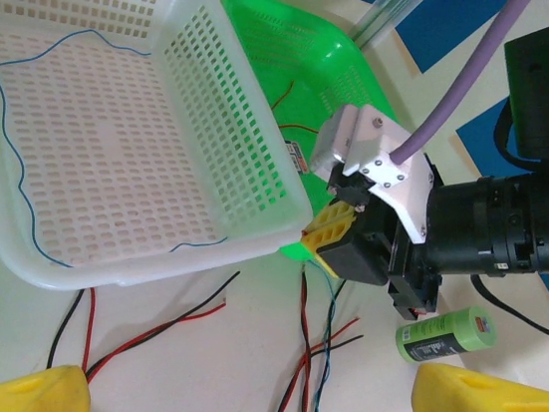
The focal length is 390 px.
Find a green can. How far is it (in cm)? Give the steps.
Location: (467, 329)
Endpoints: (397, 347), (492, 324)
Size in pixels = √((492 - 397)² + (347 - 324)²) = 98 px
True size ≈ 11.5 cm
Distance from the camera = focal length × true size / size in pixels = 390 × 11.5 / 98 = 45.8 cm
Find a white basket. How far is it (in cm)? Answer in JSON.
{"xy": [150, 167], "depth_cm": 41.9}
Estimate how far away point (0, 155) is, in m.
0.24
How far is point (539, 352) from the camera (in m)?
0.58
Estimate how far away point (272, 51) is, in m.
0.58
